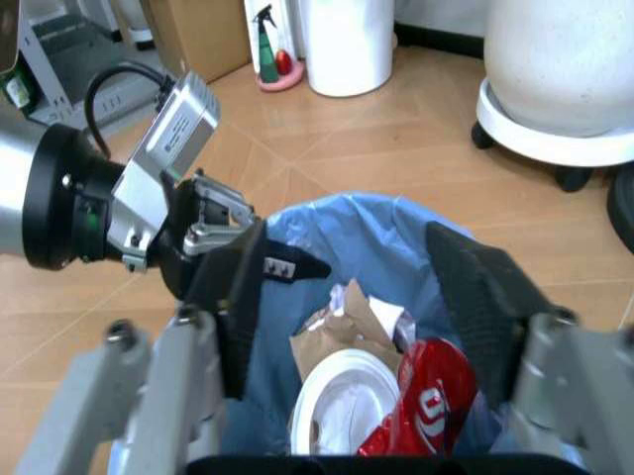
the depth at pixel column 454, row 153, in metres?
0.909 m

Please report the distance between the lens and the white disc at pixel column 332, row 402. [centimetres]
23.4 cm

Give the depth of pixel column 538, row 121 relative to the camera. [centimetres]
72.5 cm

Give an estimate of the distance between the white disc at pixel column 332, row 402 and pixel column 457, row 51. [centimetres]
141.2 cm

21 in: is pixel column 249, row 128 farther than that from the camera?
Yep

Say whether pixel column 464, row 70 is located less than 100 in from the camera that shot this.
Yep

